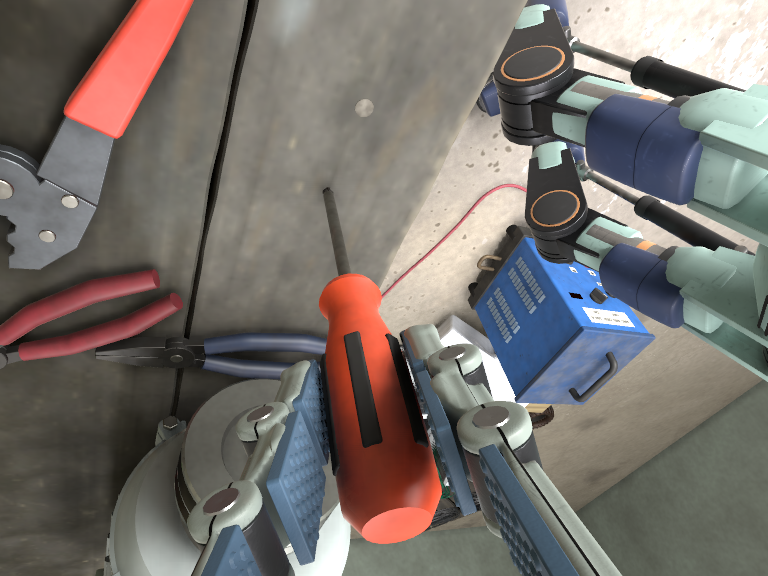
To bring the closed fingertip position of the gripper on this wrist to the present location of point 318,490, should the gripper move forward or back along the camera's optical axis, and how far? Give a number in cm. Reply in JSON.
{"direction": "back", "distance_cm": 3.0}

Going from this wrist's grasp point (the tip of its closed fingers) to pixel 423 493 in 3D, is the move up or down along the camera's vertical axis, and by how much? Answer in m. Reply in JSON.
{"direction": "down", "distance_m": 0.019}

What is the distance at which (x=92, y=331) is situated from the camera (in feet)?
1.043

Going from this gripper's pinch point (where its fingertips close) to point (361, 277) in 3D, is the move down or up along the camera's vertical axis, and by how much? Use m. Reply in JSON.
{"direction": "up", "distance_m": 0.041}

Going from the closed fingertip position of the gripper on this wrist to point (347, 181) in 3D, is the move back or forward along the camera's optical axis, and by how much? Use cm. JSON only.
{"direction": "forward", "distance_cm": 12.3}

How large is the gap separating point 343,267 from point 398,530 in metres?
0.119

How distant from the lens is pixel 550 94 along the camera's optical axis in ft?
2.020

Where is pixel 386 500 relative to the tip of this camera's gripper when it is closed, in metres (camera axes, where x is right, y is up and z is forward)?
(0.006, -0.020, -0.033)

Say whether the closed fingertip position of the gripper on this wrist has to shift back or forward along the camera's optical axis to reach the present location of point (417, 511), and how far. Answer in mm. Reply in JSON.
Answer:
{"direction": "back", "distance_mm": 31}

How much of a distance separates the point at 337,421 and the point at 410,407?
0.91 inches

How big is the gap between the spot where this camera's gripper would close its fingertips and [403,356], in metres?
0.022

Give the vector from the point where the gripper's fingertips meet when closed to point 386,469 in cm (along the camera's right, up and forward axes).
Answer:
(0.6, -1.3, -3.0)

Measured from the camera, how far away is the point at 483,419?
108mm

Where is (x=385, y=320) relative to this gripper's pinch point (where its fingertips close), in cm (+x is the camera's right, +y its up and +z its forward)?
(1.0, -7.1, 149.2)

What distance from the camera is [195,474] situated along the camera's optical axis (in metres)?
0.272

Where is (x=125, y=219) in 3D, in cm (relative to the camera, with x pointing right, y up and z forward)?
(-14.3, 3.8, 27.6)

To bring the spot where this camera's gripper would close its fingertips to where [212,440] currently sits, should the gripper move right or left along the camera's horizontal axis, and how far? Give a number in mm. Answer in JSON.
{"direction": "left", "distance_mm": 94}

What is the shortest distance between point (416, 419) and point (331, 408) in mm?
28

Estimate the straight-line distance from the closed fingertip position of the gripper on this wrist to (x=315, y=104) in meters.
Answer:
0.159

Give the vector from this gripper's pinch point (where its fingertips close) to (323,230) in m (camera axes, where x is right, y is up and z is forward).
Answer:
(-0.033, 0.073, 0.145)
